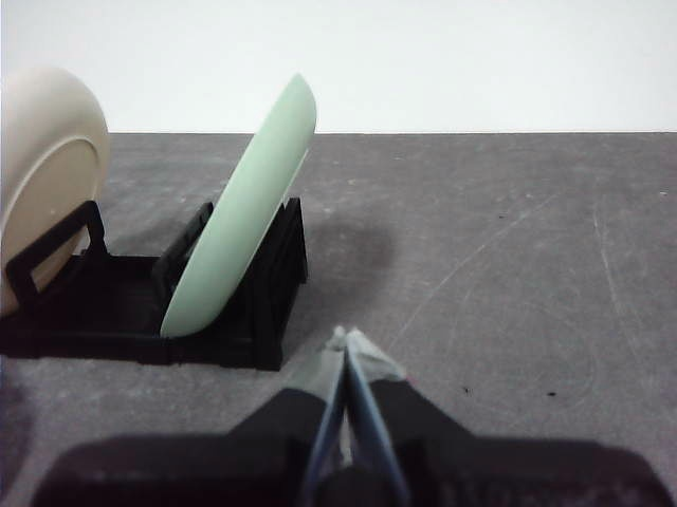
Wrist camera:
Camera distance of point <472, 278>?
41.4 centimetres
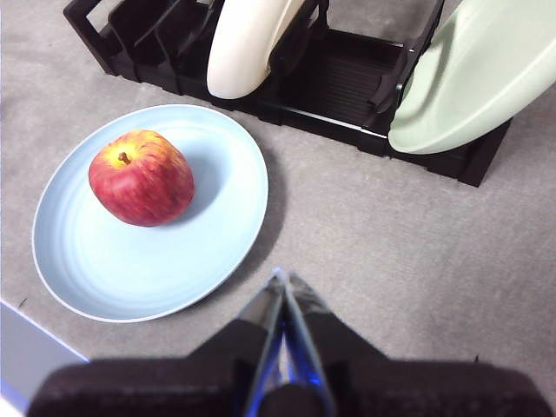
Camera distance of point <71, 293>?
29.9 centimetres
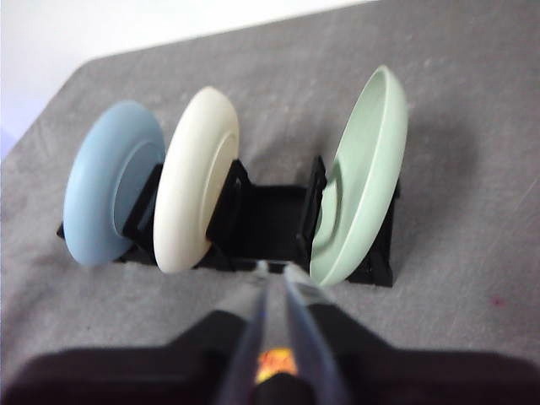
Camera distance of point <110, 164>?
39.2 centimetres
